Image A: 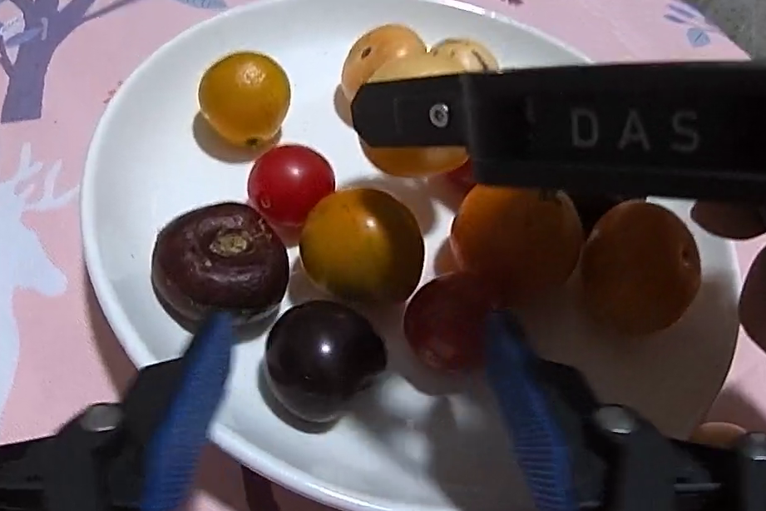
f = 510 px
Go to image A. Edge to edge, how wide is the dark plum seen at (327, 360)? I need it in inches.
1.3 inches
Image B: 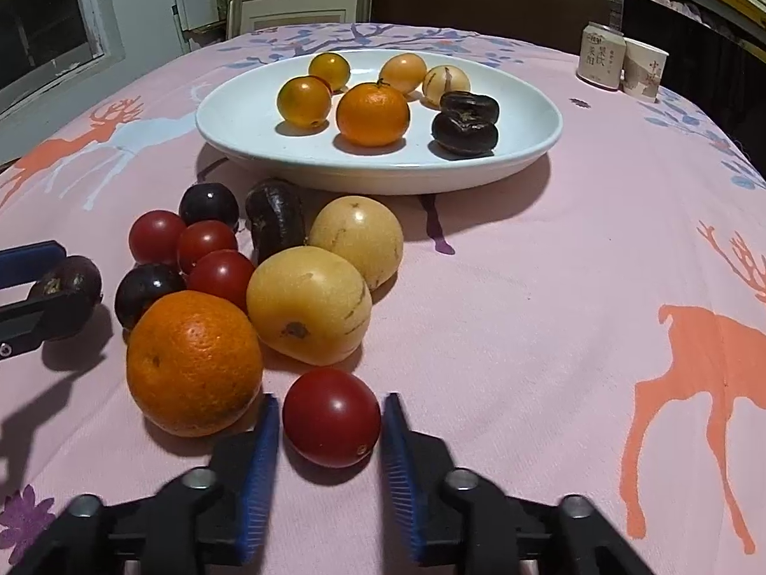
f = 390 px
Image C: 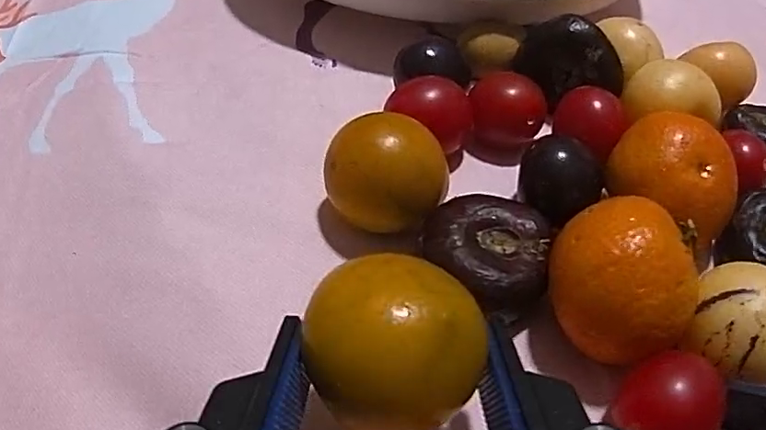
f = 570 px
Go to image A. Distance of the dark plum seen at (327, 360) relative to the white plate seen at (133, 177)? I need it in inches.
3.8 inches
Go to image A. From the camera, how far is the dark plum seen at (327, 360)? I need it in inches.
4.9 inches
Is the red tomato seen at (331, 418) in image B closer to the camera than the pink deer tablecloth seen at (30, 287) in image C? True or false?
true
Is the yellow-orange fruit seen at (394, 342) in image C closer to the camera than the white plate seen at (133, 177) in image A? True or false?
true
